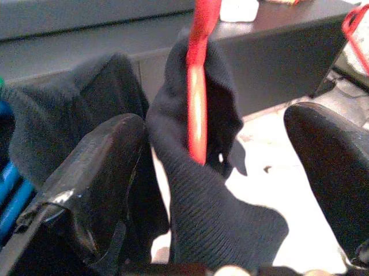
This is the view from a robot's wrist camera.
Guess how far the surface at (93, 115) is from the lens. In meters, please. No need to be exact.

~0.13 meters.

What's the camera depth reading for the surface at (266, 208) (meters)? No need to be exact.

~0.10 meters.

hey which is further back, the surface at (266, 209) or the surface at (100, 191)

The surface at (266, 209).

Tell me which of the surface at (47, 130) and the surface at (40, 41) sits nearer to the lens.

The surface at (47, 130).

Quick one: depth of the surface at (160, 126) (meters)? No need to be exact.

~0.11 meters.

